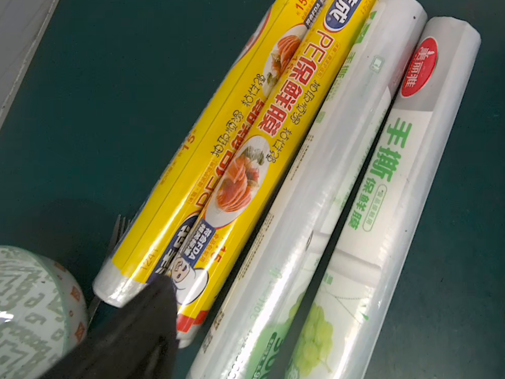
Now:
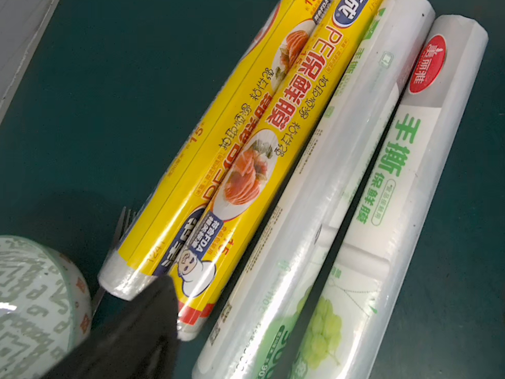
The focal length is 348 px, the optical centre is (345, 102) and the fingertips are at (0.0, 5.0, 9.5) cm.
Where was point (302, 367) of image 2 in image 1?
[294, 374]
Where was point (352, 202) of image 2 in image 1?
[344, 207]
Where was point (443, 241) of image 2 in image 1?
[437, 245]
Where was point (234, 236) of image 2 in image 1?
[227, 243]
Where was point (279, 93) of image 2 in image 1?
[271, 99]
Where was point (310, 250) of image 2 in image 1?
[301, 257]
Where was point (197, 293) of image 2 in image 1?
[190, 301]
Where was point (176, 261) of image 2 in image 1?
[169, 269]
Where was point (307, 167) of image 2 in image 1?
[298, 173]
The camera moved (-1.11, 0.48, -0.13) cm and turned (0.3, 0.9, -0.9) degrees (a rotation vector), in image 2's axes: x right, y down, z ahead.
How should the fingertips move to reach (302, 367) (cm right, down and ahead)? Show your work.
Match in image 1: (294, 374)
Lens distortion: small
Without the rotation = (294, 374) rotated by (-0.3, -0.9, 0.9) degrees = (284, 377)
Parallax in x = 284 - 302 = -18 px
Pixels from centre = 284 - 345 = -61 px
Depth = (focal length * move right - pixels from centre * move ahead) / parallax = (348 * (-1.11) - (-61) * (-0.13)) / (-18) = (-386.28 - 7.93) / (-18) = -394.21 / (-18) = 21.9 cm
Right of the camera: about -2.7 cm
Down from the camera: about 15.7 cm
Offset = (right, down, depth) - fingertips = (-2.7, 15.7, 21.9) - (0.0, 5.0, 9.5) = (-2.7, 10.7, 12.4) cm
Between the fingers? no
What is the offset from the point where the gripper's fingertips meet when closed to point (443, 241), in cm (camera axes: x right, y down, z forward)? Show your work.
Match in image 1: (437, 245)
Lens distortion: small
Without the rotation = (437, 245) rotated by (-0.3, -0.9, 0.9) degrees = (429, 248)
Parallax in x = 429 - 443 = -14 px
Pixels from centre = 429 - 345 = 84 px
Depth = (focal length * move right - pixels from centre * move ahead) / parallax = (348 * (-1.11) - 84 * (-0.13)) / (-14) = (-386.28 - (-10.92)) / (-14) = -375.36 / (-14) = 26.8 cm
Right of the camera: about 7.5 cm
Down from the camera: about 10.0 cm
Offset = (right, down, depth) - fingertips = (7.5, 10.0, 26.8) - (0.0, 5.0, 9.5) = (7.5, 5.0, 17.3) cm
Between the fingers? no
